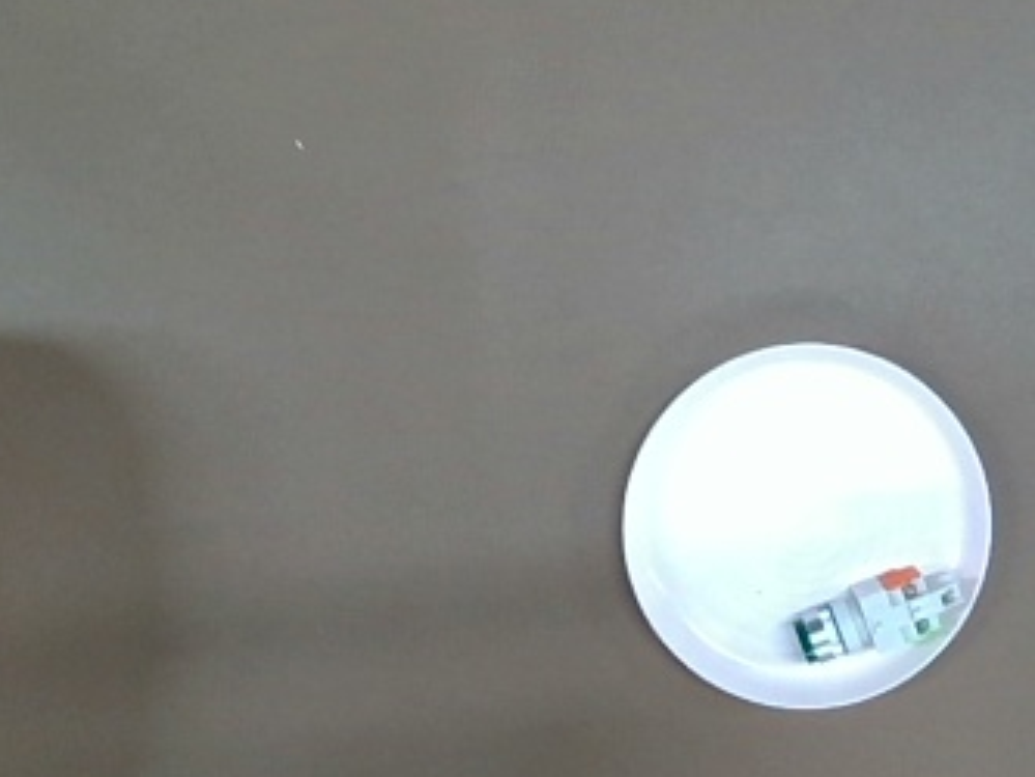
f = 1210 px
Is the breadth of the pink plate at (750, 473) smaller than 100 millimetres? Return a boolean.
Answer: False
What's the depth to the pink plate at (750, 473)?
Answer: 61 centimetres
